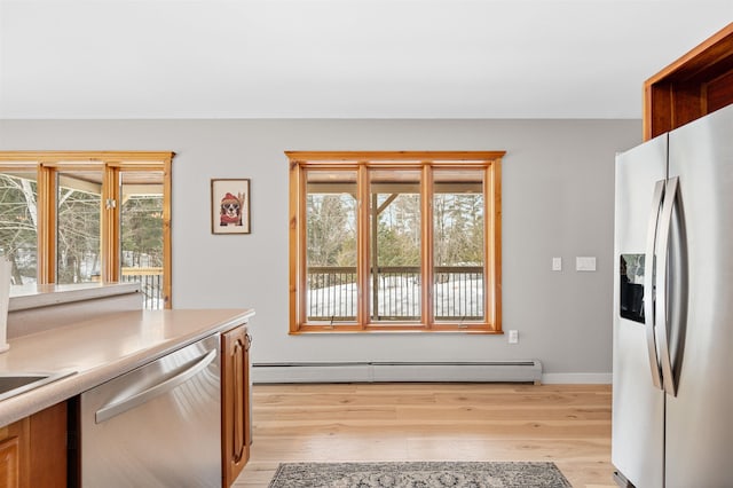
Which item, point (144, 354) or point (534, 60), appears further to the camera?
point (534, 60)

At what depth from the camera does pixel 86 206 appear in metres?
3.93

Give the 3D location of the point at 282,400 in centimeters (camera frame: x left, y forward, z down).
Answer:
(69, 338, 128)

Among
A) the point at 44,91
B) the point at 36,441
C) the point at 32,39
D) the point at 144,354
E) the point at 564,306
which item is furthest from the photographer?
the point at 564,306

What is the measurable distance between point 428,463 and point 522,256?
6.94ft

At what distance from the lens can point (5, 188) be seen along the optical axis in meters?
3.85

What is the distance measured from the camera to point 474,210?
3963mm

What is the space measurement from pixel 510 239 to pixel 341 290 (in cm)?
164

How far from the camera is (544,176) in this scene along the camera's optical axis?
379 centimetres

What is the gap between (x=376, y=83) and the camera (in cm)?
304

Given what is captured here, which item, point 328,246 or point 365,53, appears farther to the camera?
point 328,246

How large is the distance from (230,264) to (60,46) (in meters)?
2.00

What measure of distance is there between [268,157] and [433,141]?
1.53 m

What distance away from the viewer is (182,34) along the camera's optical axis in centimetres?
238

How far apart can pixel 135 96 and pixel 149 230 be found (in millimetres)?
1239

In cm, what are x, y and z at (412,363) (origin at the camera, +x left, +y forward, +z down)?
(-42, 376, 109)

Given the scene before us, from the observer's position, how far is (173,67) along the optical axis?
2.80m

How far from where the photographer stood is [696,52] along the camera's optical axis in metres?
1.74

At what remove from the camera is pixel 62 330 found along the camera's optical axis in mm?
1646

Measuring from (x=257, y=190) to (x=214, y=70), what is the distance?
3.94ft

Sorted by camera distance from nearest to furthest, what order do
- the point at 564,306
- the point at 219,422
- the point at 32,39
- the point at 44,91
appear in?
the point at 219,422
the point at 32,39
the point at 44,91
the point at 564,306

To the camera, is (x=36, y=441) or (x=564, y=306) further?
(x=564, y=306)

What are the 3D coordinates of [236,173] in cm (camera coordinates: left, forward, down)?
(120, 382, -65)
